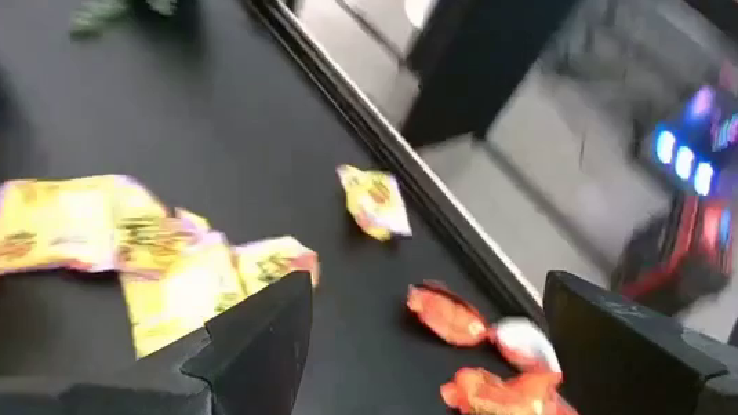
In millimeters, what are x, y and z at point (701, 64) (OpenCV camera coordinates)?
(1755, -758, 2270)

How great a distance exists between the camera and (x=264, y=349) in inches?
2.94

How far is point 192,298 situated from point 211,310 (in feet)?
0.05

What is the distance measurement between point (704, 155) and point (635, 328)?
2.67 m

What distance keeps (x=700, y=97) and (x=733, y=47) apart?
396mm

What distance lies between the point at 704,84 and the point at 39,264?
8.660 feet

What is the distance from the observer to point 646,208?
2.12m

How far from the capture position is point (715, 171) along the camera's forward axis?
214.2cm

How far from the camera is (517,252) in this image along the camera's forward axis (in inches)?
65.05

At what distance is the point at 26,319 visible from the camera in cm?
28.6

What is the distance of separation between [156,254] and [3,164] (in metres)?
0.14

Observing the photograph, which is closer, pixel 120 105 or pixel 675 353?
pixel 675 353

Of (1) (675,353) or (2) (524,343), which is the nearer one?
(1) (675,353)

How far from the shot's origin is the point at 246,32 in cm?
53.8

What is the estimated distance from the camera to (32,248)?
0.30m

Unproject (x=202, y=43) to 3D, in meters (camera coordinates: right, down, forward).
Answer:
(-0.184, -0.181, 0.499)

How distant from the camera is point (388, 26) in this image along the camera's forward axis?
2.30 m

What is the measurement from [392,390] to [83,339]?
0.704ft

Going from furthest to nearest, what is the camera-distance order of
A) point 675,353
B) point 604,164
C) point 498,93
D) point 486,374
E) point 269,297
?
point 604,164, point 498,93, point 486,374, point 269,297, point 675,353

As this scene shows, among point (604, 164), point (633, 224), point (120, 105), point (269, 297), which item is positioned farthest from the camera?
point (604, 164)

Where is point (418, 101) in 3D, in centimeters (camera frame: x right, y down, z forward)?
(16.1, -34.1, 143.3)

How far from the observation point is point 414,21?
2.43 m

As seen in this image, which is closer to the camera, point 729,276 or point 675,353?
point 675,353
